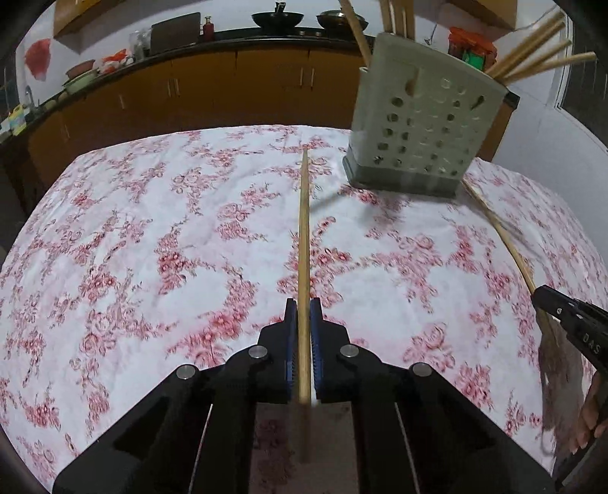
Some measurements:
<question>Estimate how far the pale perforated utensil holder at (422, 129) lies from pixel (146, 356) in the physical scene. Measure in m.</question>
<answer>roughly 0.260 meters</answer>
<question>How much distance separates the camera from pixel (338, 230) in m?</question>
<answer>roughly 0.176 meters</answer>
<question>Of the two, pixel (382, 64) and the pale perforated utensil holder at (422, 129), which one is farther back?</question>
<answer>the pale perforated utensil holder at (422, 129)</answer>
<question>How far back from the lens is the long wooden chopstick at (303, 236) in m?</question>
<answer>roughly 0.162 meters</answer>
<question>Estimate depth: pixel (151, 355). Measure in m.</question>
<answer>roughly 0.104 meters</answer>
